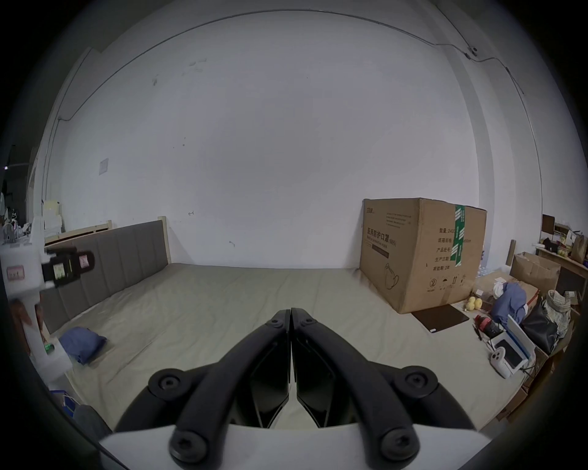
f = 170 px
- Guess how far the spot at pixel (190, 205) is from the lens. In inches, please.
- 45.5 inches
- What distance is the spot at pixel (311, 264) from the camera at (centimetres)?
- 121.6 centimetres
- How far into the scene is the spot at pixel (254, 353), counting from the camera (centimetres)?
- 6.1 centimetres
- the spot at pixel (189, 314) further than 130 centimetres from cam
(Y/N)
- N
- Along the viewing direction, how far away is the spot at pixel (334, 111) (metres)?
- 1.006 metres
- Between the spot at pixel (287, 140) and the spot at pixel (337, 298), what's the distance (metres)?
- 1.018 metres
